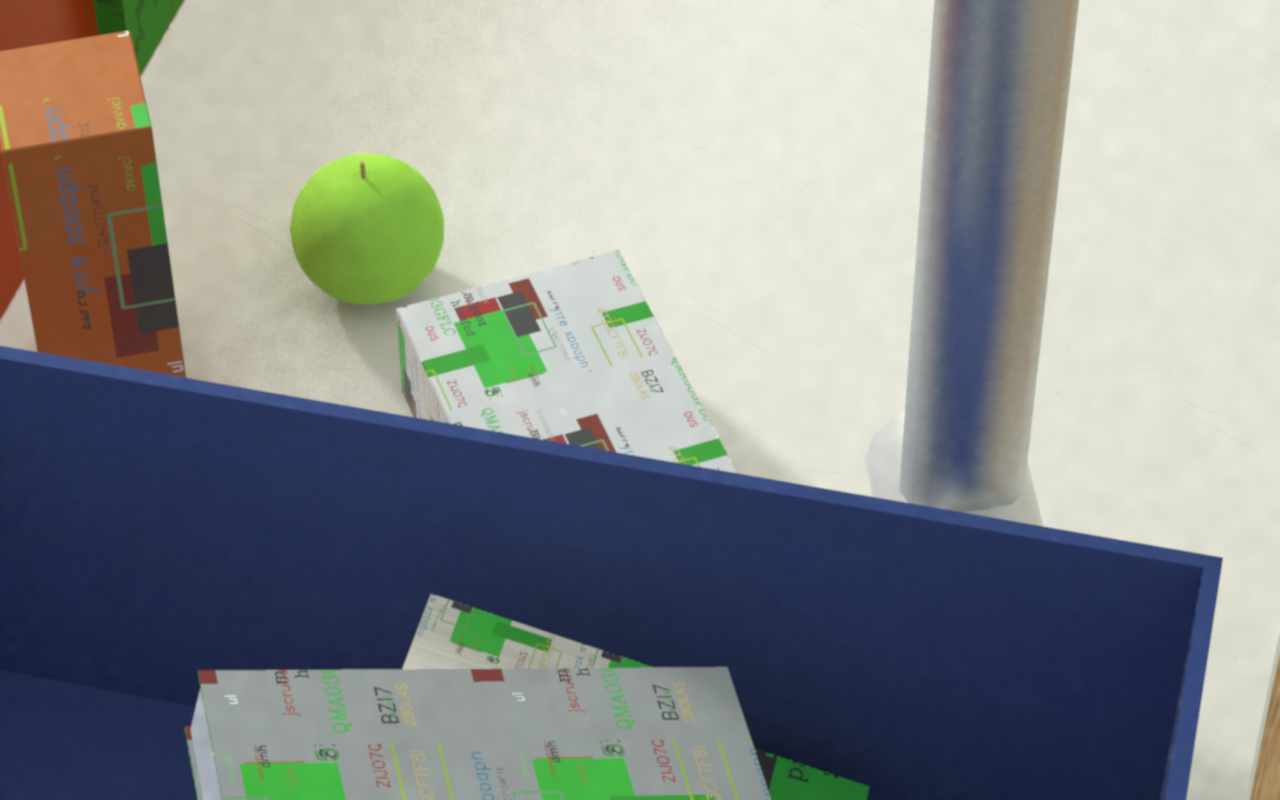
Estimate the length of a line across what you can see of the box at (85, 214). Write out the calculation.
True size ≈ 6.8 cm
Edge pixels: (15, 226), (162, 203)
Apparent size = √((162 - 15)² + (226 - 203)²) = 149 px
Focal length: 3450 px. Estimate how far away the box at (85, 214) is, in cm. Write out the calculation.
Depth = focal length · true size / apparent size = 3450 · 6.8 / 149 = 157.4 cm
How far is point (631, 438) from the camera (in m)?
1.624
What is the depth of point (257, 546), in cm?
149.1
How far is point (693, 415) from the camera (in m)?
1.634
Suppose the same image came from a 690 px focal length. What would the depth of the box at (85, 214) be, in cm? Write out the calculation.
Depth = focal length · true size / apparent size = 690 · 6.8 / 149 = 31.5 cm
